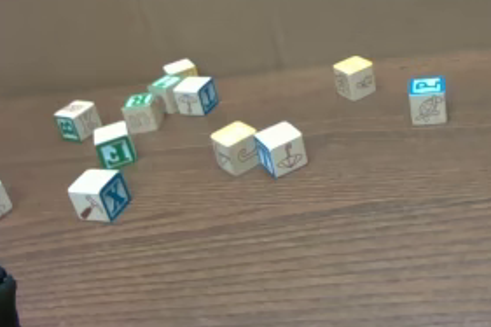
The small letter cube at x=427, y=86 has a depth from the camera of 19 in.
